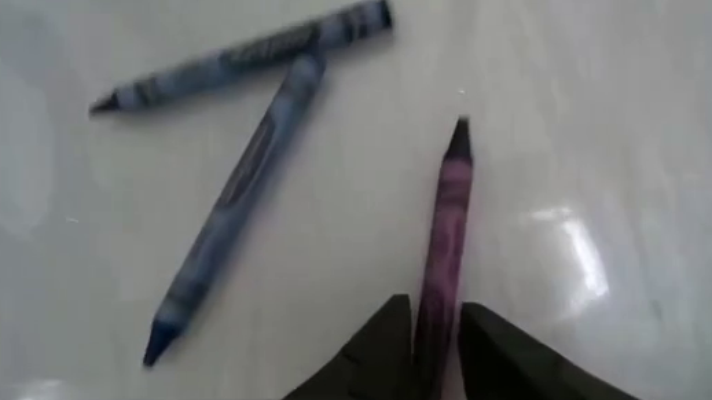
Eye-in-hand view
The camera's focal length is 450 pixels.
camera view, up or down, to get the fingers pointed at the purple crayon at [441, 226] up
how much do we shift the wrist sideways to center the fingers on the purple crayon at [441, 226]
Answer in mm. No need to be exact. Use signs: + is right. -2
